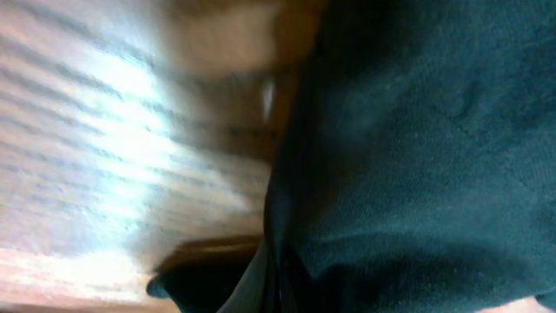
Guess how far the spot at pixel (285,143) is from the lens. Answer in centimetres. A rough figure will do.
Looks like 7 cm.
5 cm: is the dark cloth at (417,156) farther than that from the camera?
yes
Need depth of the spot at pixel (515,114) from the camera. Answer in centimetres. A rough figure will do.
The spot at pixel (515,114) sits about 6 cm away.
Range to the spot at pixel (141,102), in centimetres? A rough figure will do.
Maybe 6 cm.
